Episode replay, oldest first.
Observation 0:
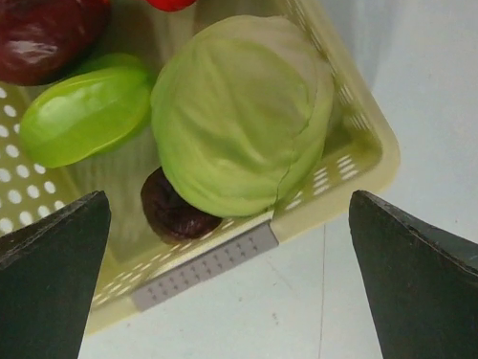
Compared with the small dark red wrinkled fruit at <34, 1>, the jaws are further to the right in the image.
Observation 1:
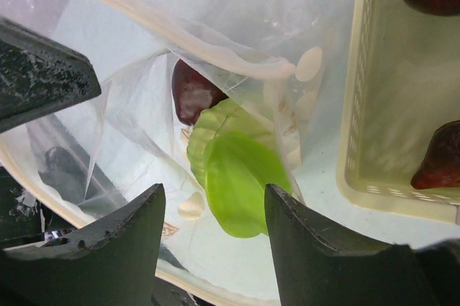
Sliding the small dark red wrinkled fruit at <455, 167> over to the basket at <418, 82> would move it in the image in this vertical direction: up.
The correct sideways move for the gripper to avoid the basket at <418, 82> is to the left.
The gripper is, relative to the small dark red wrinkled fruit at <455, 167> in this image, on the left.
